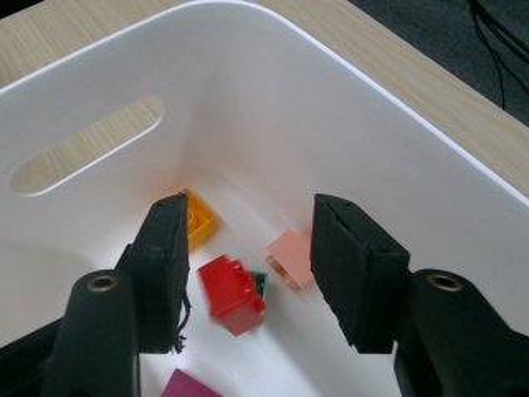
> Give an estimate of the distance between the white bin at pixel (x=280, y=128) and the red block at pixel (x=235, y=301). (Unit: centimetres) Just the number.
9.4
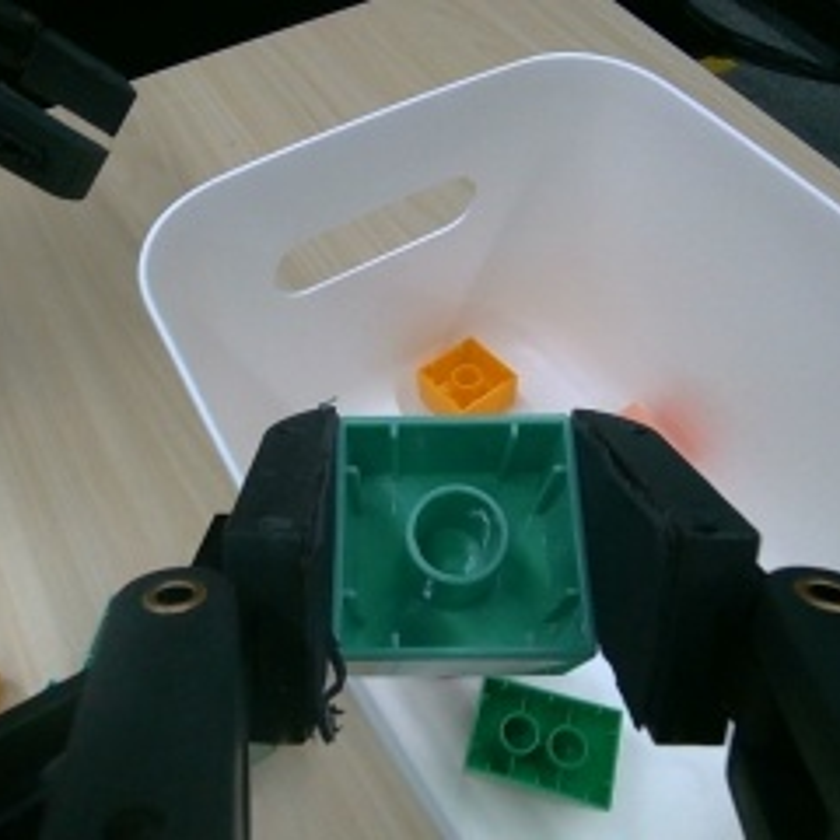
> Give an estimate of the distance between the white bin at pixel (x=673, y=288) and the green block at pixel (x=544, y=736). (Unit: centimetres) Just the number.
16.6
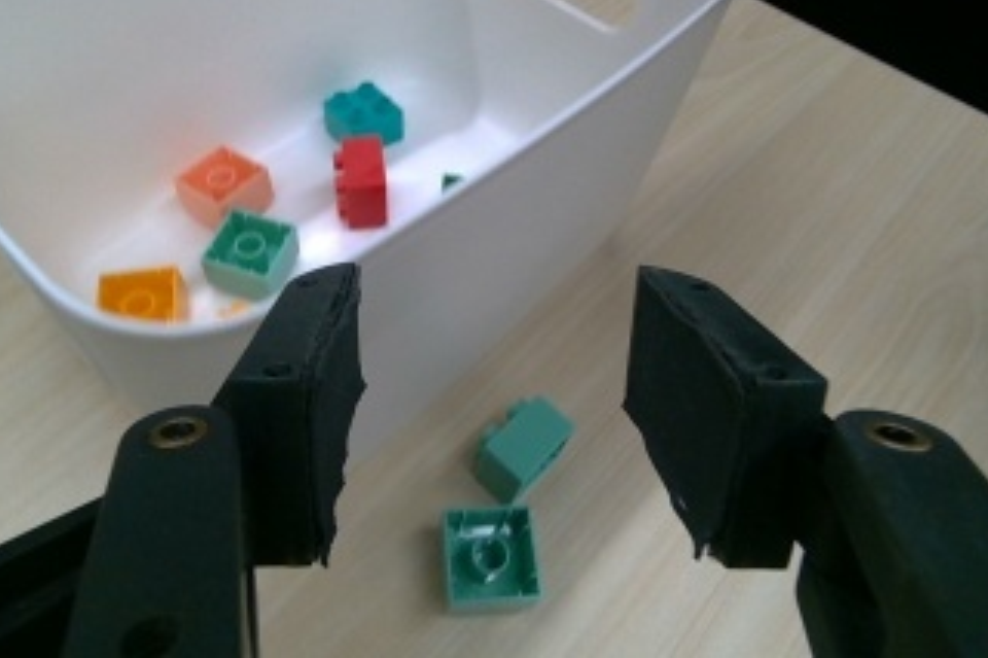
> Give an estimate of the distance between the turquoise brick at pixel (x=248, y=264) and the orange brick at pixel (x=226, y=183). (Unit: centimetres) Just the number.
5.2
